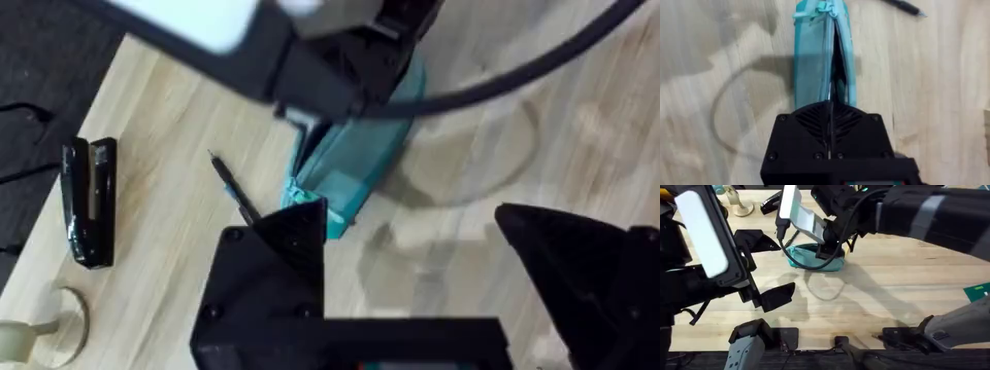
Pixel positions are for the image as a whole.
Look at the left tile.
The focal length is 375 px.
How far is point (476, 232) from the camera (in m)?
0.367
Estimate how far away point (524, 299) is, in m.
0.341
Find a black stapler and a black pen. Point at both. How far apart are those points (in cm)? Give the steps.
Black stapler: at (87, 200), depth ~ 49.9 cm
Black pen: at (232, 185), depth ~ 46.3 cm
Gap in the image plane ~ 20.2 cm
Depth gap = 49.9 - 46.3 = 3.6 cm
Straight-line distance = sqrt(gap in the image plane**2 + depth gap**2) = sqrt(20.2**2 + 3.6**2) = 20.5 cm
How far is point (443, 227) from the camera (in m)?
0.377
